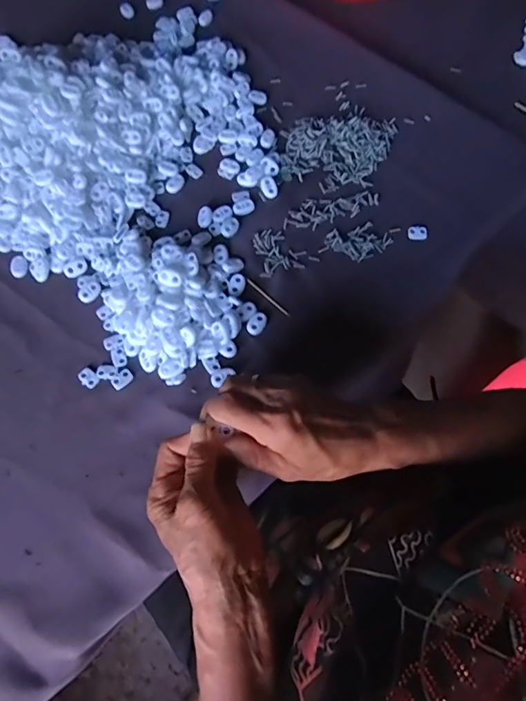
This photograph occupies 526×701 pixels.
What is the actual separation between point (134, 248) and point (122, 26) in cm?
35.4

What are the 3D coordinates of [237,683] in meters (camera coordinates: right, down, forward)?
(-0.015, 0.201, 0.267)

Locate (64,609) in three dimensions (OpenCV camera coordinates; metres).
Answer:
(-0.149, 0.195, 0.334)

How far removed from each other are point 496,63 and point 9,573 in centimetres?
75.6

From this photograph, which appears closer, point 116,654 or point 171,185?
point 171,185

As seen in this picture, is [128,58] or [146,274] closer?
[146,274]

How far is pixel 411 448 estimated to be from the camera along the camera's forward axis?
0.315 meters

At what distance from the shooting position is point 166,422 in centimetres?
38.2

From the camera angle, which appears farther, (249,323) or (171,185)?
(171,185)

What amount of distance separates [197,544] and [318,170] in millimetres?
389

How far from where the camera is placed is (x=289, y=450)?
11.69 inches

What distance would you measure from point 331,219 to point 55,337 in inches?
11.65

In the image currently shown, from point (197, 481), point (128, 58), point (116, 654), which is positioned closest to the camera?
point (197, 481)

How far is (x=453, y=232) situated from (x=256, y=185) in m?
0.209

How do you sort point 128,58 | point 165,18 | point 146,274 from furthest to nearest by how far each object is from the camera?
point 165,18
point 128,58
point 146,274

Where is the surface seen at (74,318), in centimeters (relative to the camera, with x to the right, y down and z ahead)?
(-17.9, -3.0, 42.0)

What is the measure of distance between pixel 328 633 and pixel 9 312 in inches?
15.11

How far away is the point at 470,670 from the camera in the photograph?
0.202 metres

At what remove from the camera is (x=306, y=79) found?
1.738 feet

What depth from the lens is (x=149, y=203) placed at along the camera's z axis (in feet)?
1.520

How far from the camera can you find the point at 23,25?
0.563 meters

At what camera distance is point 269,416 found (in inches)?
11.45

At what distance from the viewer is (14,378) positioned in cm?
40.2
